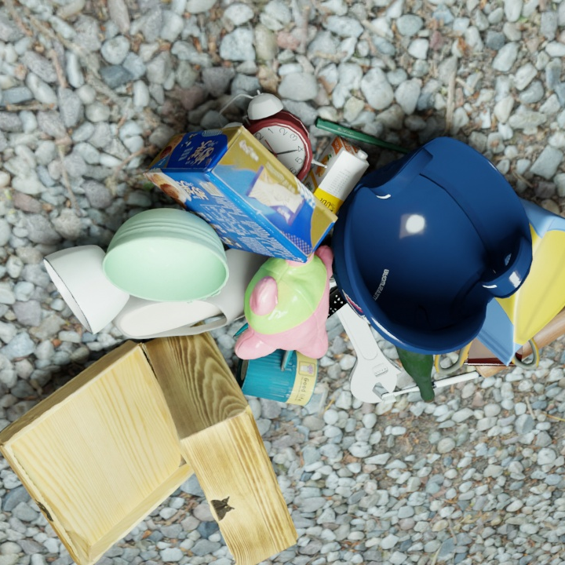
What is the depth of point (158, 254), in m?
0.851
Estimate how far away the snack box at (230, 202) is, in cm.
84.4
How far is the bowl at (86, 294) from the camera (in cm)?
92.8
